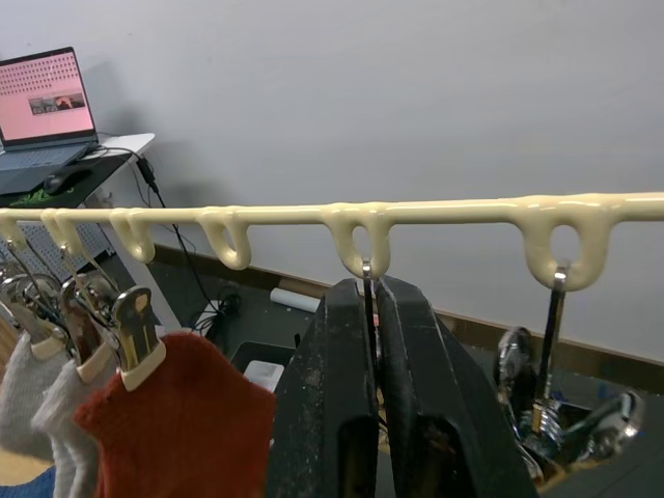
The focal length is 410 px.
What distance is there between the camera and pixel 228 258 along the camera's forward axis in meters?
0.135

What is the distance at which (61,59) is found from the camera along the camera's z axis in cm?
101.2

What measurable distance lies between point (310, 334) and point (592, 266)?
67 millimetres

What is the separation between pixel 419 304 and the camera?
0.083 m

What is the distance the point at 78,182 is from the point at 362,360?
104.0cm

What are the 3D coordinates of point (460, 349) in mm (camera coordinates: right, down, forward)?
(23, 19, 74)

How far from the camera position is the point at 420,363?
66mm

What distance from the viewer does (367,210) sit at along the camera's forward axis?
0.106 metres

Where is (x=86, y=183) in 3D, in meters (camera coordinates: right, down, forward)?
(-0.550, -0.140, 0.900)

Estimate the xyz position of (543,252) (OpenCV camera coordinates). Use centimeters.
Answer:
(5.0, 0.2, 9.5)

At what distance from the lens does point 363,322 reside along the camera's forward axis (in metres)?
0.076

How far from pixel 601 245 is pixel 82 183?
1.032m

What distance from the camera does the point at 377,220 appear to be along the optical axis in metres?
0.103

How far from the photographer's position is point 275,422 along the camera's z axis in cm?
6.2

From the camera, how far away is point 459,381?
64 millimetres
